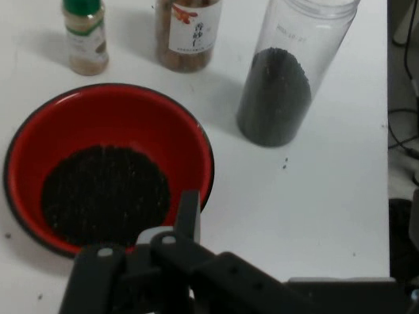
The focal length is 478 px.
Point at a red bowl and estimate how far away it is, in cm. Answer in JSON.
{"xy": [162, 130], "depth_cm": 41.8}
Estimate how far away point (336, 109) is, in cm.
50.4
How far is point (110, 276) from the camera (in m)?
0.118
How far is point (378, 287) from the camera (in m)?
0.115
